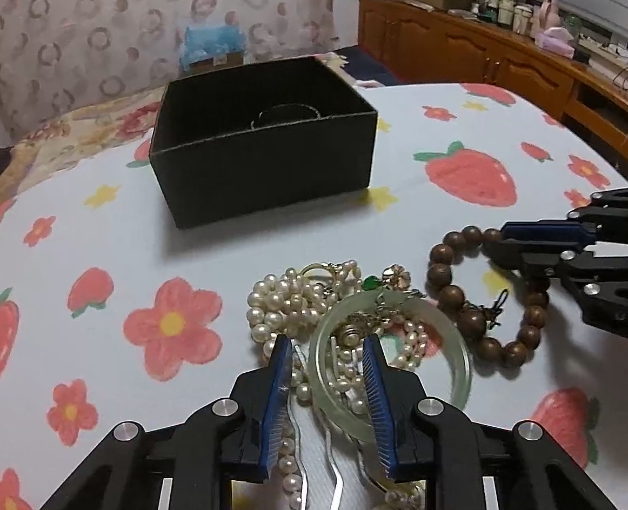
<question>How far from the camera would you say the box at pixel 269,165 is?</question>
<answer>about 18.0 cm</answer>
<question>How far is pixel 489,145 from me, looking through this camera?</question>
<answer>about 26.3 cm</answer>
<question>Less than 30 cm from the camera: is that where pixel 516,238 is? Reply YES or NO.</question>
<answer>YES</answer>
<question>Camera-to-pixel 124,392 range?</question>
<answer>about 13.0 cm</answer>
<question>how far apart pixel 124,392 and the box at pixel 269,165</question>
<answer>about 14.2 cm</answer>
